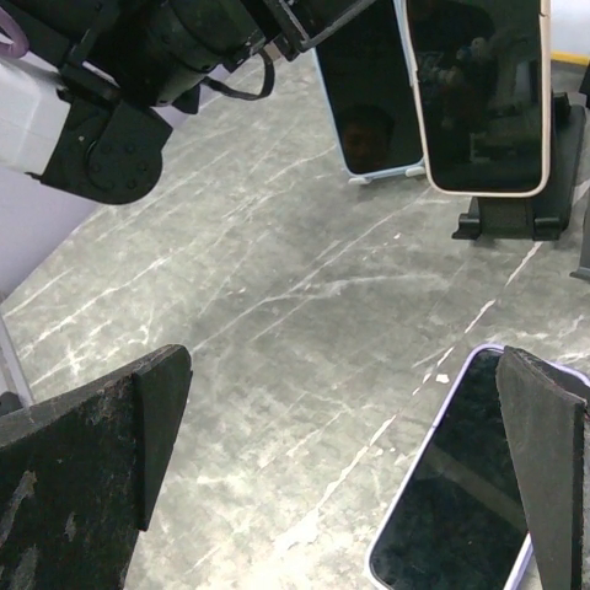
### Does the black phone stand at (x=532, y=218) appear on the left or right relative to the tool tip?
right

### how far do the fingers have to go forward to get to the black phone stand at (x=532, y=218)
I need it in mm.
175

